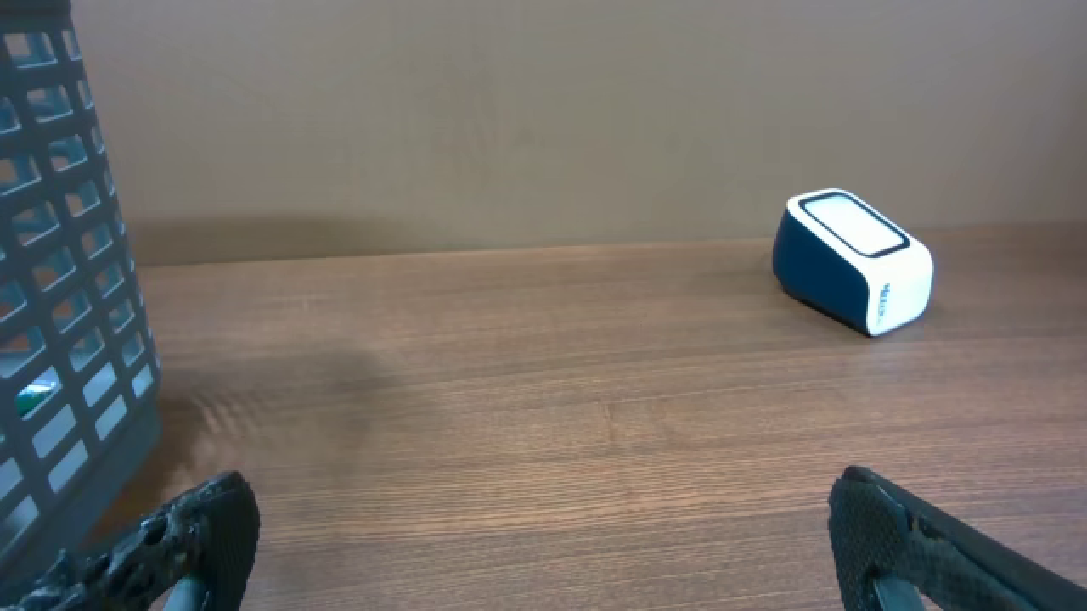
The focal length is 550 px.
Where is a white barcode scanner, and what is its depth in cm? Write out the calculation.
Location: (851, 262)
Edge pixels: (780, 225), (928, 298)
Size in the image = √((928 − 780)² + (298 − 225)²) = 165 px
Physical size ≈ 13.7 cm
Distance from the camera = focal length × physical size ÷ size in the image = 550 × 13.7 ÷ 165 = 45.7 cm
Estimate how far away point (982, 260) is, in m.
0.584
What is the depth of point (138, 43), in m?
0.514
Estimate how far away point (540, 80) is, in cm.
55.9
